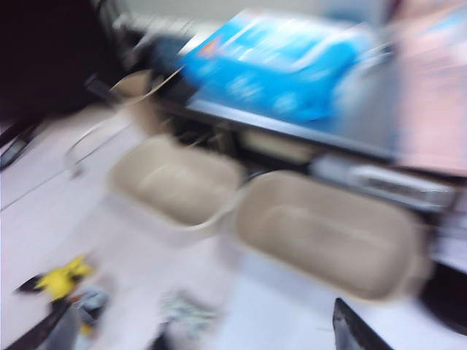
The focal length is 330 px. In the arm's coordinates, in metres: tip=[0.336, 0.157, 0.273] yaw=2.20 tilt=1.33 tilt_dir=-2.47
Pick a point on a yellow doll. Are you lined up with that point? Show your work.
Yellow doll: pixel (65, 278)
Spot straight below the gripper: below the picture
Error right in the picture ≈ -0.229 m
Error up in the picture ≈ 0.134 m
Picture right, in the arm's axes = (cos(yaw), sin(yaw)) = (cos(2.20), sin(2.20)) = (-0.589, 0.808)
Picture up, in the arm's axes = (-sin(yaw), cos(yaw)) = (-0.808, -0.589)
Move = error right · picture right + error up · picture up = -0.229 · (-0.589, 0.808) + 0.134 · (-0.808, -0.589) = (0.027, -0.264) m
Goal = tip + move = (0.336, 0.157) + (0.027, -0.264) = (0.363, -0.107) m
Length of the move = √(0.027² + (-0.264)²) = 0.265 m
Lined up (within 0.02 m)? 0.265 ≥ 0.02, so no
